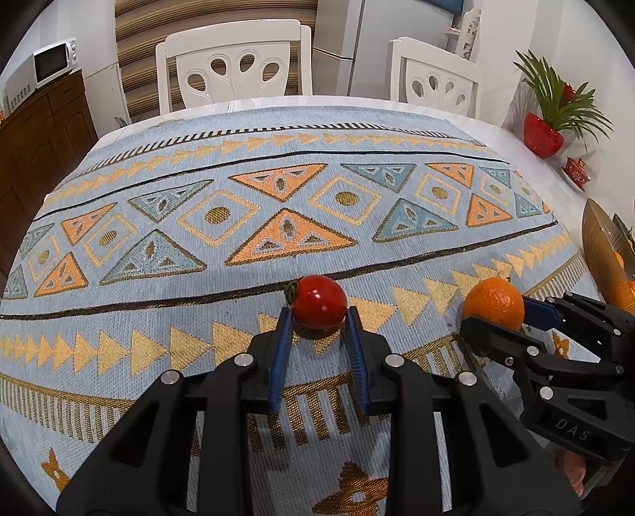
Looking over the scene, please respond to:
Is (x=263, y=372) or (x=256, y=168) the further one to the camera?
(x=256, y=168)

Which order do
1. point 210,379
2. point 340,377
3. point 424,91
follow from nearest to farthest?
1. point 210,379
2. point 340,377
3. point 424,91

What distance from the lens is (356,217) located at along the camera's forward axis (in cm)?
18.0

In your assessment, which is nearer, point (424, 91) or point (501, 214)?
point (501, 214)

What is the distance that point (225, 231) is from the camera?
15.9 cm

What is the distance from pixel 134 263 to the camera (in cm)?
13.5

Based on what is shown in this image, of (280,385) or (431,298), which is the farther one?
(431,298)

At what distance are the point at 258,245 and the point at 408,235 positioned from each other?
10.8 cm

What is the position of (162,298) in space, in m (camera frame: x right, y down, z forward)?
(-0.094, 0.027, 0.125)

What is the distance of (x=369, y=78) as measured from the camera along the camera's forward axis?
0.860 metres

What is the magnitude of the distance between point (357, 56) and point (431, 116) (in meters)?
0.657

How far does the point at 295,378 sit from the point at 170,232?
0.425ft

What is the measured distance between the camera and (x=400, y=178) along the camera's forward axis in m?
0.217

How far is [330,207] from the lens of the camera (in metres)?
0.183

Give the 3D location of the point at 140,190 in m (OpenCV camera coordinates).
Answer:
(-0.163, -0.059, 0.178)

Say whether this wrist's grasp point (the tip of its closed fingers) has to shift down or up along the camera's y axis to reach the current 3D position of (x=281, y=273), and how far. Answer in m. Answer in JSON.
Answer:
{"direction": "up", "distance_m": 0.023}

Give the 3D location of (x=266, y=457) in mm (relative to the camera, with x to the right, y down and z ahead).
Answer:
(-24, 95, 84)

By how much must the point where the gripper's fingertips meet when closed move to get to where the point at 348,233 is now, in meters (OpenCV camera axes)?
(0.022, -0.049, 0.039)

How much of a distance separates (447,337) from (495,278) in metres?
0.047

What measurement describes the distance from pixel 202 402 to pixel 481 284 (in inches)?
6.02

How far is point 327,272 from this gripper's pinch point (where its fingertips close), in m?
0.031

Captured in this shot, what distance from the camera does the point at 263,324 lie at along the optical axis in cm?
12.6

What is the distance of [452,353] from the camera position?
122 mm

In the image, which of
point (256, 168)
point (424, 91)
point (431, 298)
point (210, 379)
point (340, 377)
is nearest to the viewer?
point (210, 379)

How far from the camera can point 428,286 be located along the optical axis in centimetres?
15.0

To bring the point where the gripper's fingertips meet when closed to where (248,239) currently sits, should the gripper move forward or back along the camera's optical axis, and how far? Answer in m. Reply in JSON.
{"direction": "forward", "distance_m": 0.027}

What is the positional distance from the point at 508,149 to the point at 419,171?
423mm
